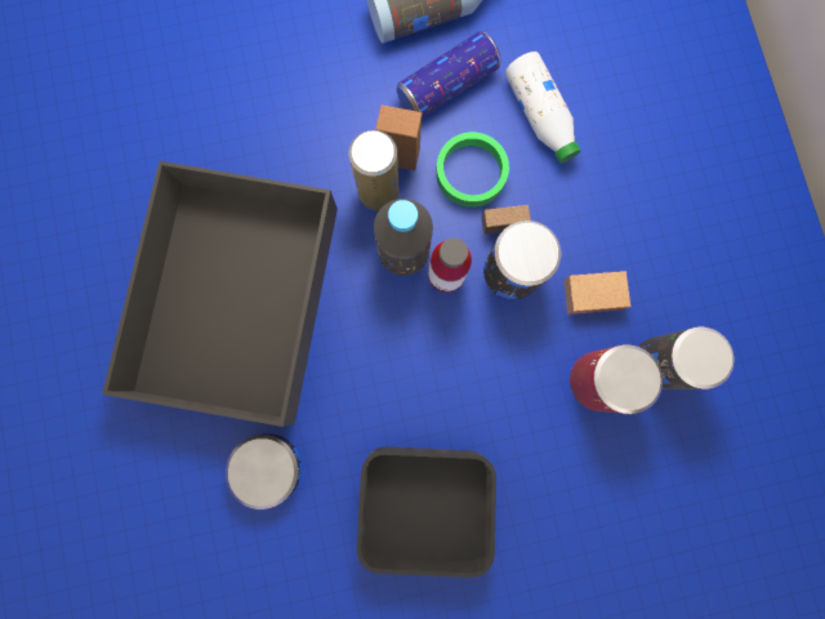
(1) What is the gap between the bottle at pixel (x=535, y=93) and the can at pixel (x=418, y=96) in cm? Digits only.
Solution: 1
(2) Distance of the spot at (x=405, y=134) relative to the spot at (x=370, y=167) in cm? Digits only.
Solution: 7
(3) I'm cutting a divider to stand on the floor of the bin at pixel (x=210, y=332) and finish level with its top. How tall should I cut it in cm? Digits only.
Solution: 7
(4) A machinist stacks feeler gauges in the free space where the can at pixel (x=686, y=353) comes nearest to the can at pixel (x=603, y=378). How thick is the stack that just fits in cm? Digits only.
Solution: 1
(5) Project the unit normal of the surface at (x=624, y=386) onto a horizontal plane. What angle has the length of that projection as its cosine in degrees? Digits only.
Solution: 90
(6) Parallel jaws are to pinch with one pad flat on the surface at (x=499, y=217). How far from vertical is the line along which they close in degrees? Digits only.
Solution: 1
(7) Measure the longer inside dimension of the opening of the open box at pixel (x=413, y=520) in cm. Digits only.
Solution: 15
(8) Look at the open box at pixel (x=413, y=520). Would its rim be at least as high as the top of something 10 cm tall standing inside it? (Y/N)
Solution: N
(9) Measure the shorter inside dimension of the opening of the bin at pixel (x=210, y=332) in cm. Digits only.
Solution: 20
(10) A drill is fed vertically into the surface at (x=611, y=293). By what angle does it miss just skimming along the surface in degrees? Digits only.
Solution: 90
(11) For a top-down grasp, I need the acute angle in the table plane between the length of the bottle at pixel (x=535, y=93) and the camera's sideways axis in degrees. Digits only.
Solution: 65
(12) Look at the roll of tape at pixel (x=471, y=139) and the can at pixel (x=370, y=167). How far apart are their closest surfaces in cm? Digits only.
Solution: 5
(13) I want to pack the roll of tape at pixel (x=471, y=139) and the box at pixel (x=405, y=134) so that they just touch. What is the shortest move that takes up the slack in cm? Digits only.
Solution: 3
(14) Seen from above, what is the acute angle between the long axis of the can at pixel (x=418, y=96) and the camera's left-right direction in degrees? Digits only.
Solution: 34
